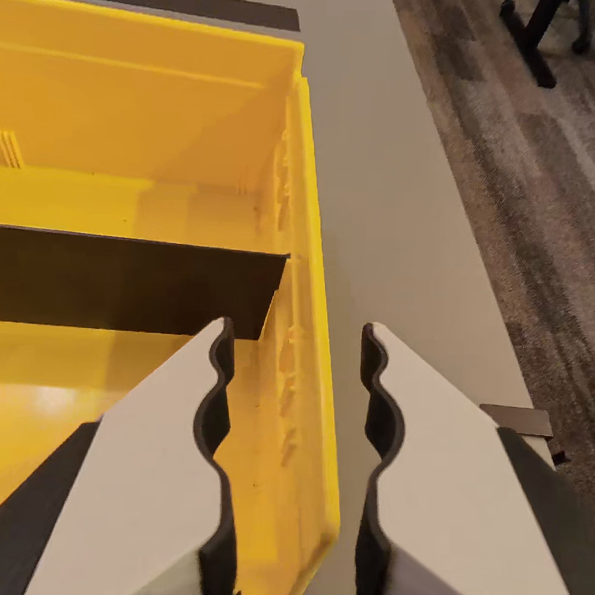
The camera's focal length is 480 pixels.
How far is the point at 223,434 from me, looking through this camera? Answer: 102 mm
How far is the black divider at 73,272 from me, looking through this camera? Answer: 238 mm
How far is the empty yellow bin at 314,296 from me, looking through this camera? Answer: 189 mm
